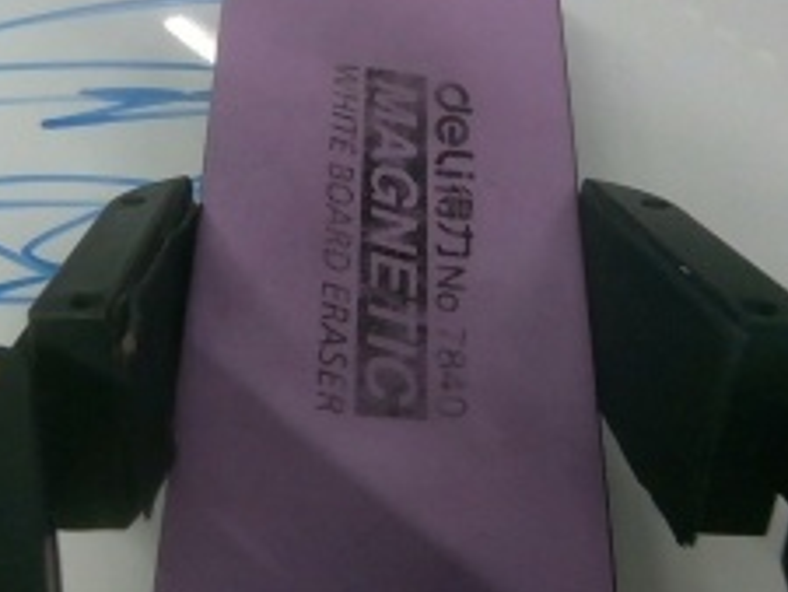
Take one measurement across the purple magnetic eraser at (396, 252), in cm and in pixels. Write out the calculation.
Actual size: about 4.4 cm
Edges: (197, 252), (576, 252)
Apparent size = 576 - 197 = 379 px
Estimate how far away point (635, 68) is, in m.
0.14
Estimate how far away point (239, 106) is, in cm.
9.4
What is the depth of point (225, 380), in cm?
8.3
